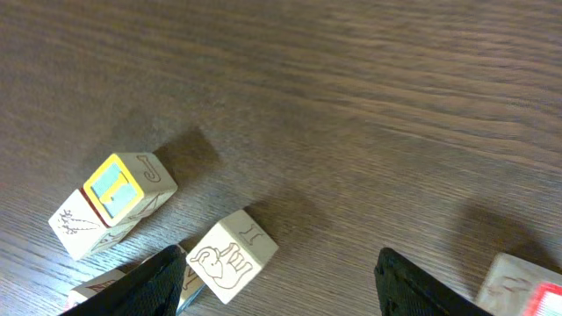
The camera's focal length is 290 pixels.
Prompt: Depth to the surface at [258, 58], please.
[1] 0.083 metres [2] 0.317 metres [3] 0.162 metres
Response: [3] 0.162 metres

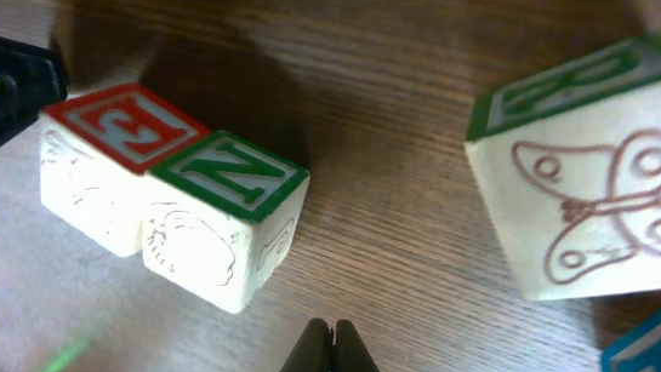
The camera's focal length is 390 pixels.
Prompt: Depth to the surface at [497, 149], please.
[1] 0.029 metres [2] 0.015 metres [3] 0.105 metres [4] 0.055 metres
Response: [4] 0.055 metres

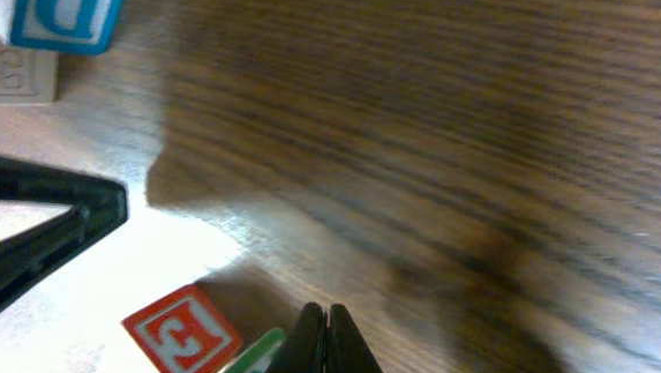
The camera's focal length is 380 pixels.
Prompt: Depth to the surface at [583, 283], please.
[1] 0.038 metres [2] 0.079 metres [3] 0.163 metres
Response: [2] 0.079 metres

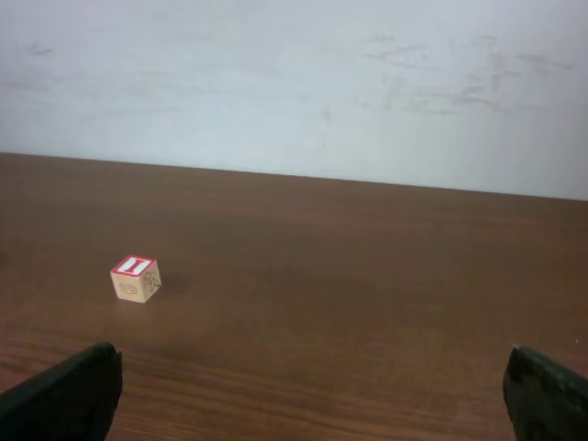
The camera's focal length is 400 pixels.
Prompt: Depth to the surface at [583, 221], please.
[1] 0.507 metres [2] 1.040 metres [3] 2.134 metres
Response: [1] 0.507 metres

